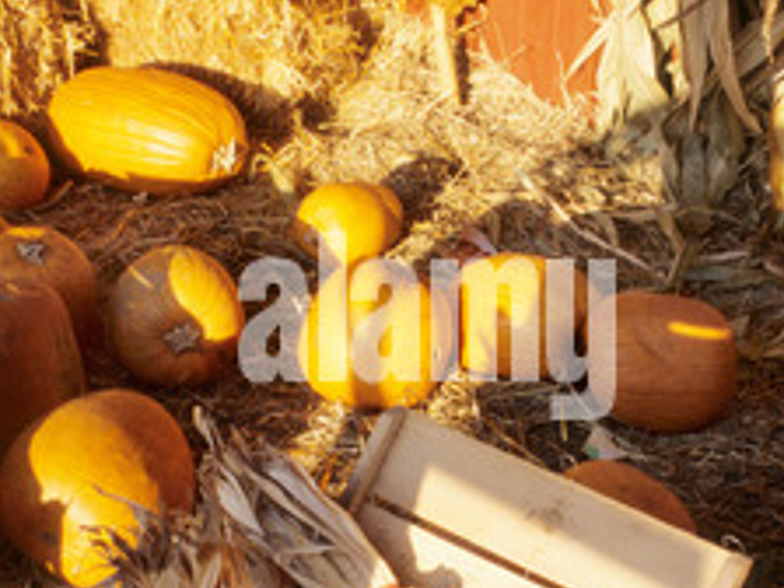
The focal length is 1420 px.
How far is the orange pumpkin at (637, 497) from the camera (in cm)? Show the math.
Edges: (565, 471), (693, 529)
True span ≈ 33.9 cm
Apparent span = √((693 − 565)² + (529 − 471)²) = 141 px
Distance = focal length × true span / apparent span = 1420 × 33.9 / 141 = 341.4 cm
